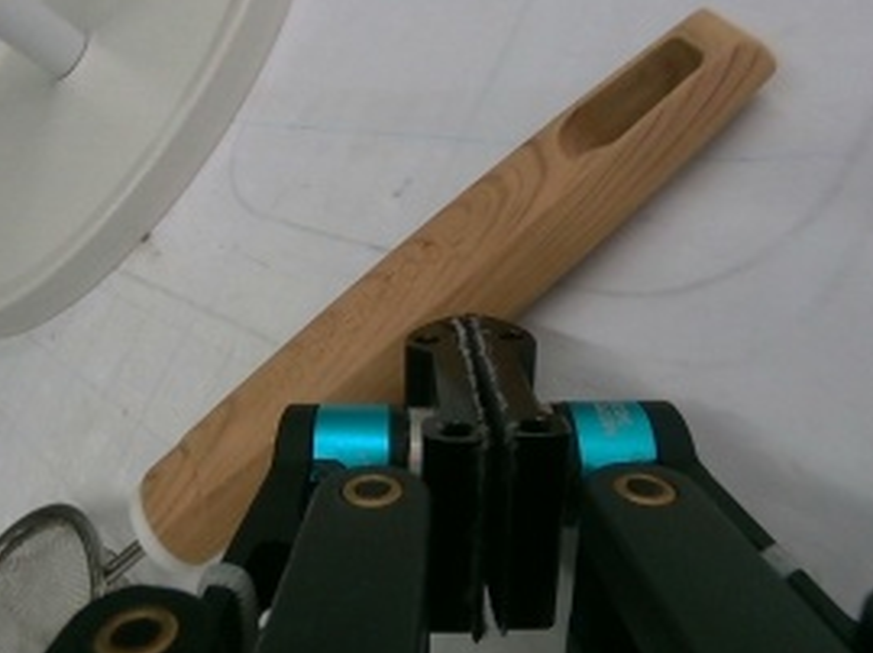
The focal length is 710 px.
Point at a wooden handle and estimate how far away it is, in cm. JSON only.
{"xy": [554, 198], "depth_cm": 9.6}
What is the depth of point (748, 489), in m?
0.084
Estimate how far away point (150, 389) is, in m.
0.167
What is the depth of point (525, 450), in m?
0.070
